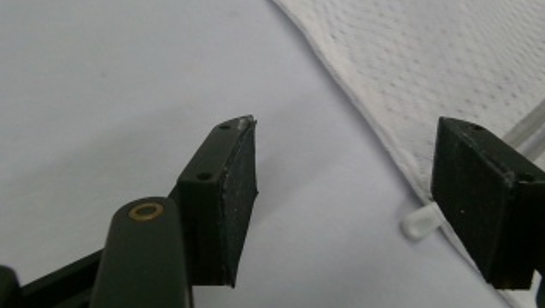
How far from the camera would you say the bag @ (475, 29) is? Use cm.
Answer:
Approx. 19 centimeters.
how far is the bag @ (475, 29) from the spot at (31, 12) in real life
Use cm.
Answer:
Approx. 20 centimeters.
How far away does the spot at (31, 12) sit from the point where this was shot? Use cm.
Answer:
Approx. 14 centimeters.
